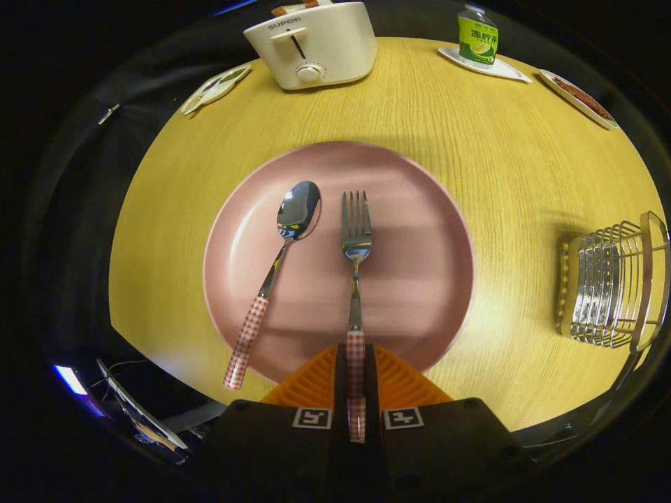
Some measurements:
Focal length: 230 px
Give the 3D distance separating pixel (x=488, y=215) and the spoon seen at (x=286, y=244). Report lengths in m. 0.161
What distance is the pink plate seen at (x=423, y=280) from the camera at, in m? 0.148
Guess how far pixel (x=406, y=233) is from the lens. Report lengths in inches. 6.2
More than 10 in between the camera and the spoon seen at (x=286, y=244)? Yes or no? No
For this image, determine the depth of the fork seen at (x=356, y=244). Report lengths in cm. 15.7
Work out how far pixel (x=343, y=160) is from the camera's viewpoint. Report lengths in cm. 17.1
